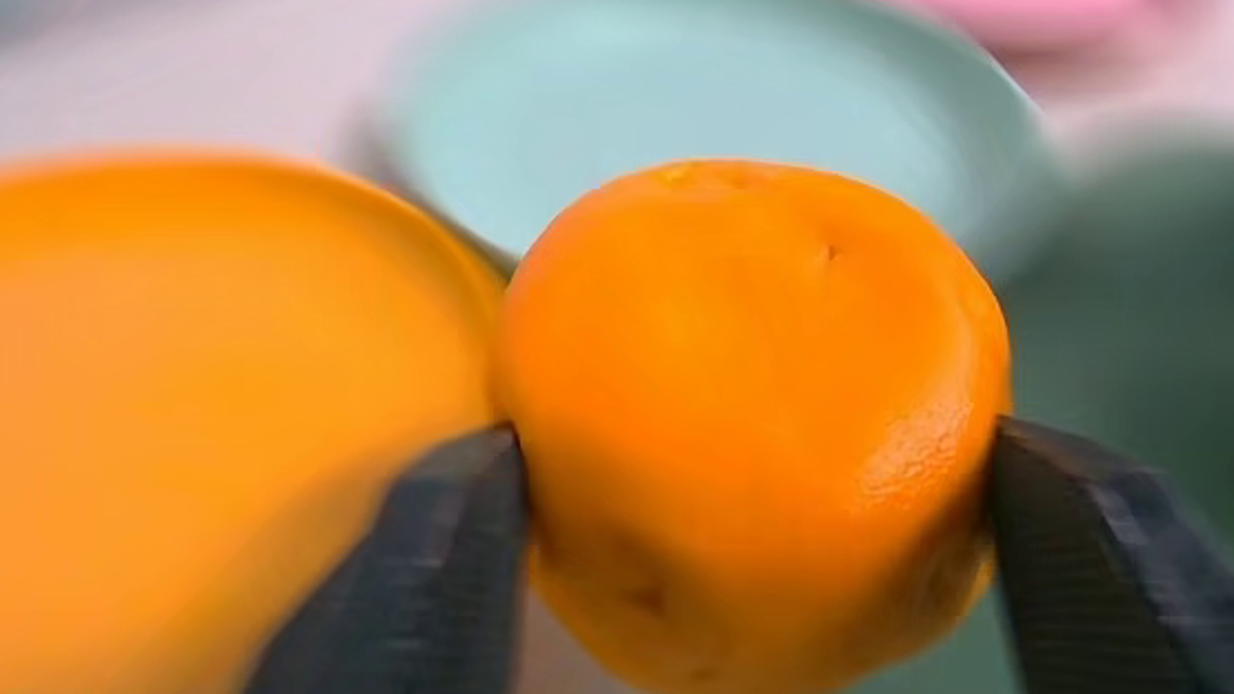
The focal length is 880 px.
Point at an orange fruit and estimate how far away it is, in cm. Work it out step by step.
Location: (748, 425)
Edge pixels: (519, 434), (992, 434)
Size in the image = 992 - 519 = 473 px
Actual size: about 5.2 cm
Distance from the camera = focal length * actual size / size in the image = 880 * 5.2 / 473 = 9.7 cm
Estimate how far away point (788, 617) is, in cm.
8.9
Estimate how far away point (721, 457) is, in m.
0.088
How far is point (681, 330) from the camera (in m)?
0.095
